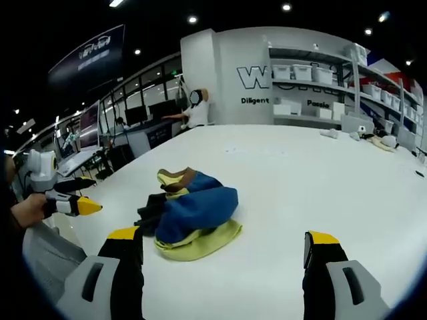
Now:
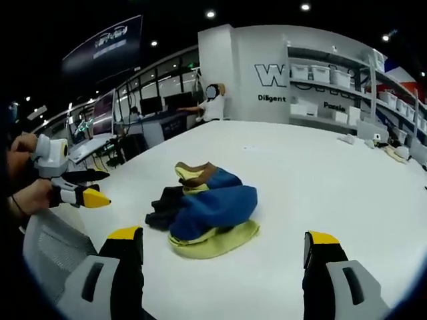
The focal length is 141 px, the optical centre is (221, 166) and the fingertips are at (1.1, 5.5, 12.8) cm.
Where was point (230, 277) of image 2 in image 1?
[216, 277]
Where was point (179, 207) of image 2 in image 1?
[162, 212]
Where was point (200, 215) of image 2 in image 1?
[182, 218]
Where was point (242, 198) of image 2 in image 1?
[222, 199]
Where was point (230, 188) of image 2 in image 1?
[209, 190]
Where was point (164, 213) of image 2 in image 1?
[149, 220]
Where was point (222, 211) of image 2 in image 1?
[203, 212]
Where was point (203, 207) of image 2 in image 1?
[184, 210]
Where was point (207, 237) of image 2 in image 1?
[191, 239]
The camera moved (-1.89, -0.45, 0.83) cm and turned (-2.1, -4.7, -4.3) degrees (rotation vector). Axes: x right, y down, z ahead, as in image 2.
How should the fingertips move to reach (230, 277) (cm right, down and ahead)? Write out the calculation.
Match in image 1: (216, 277)
Lens distortion: too large to triangulate
Depth by eye ≈ 15.7 cm
Right of the camera ≈ 1.4 cm
Down from the camera ≈ 15.9 cm
Offset = (right, down, depth) - fingertips = (1.4, 15.9, 15.7) - (1.1, 5.5, 12.8) = (0.3, 10.4, 2.9) cm
Is that point where the fingertips would close? no
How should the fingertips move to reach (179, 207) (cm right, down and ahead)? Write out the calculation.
Match in image 1: (162, 212)
Lens distortion: small
Corrected for the turn = (162, 212) rotated by (2.1, 4.7, 4.3) degrees = (173, 201)
Shift in x = 173 - 179 = -6 px, too small to triangulate
Depth by eye ≈ 25.7 cm
Right of the camera ≈ -8.0 cm
Down from the camera ≈ 8.0 cm
Offset = (right, down, depth) - fingertips = (-8.0, 8.0, 25.7) - (1.1, 5.5, 12.8) = (-9.1, 2.5, 12.9) cm
Is that point where the fingertips would close? no
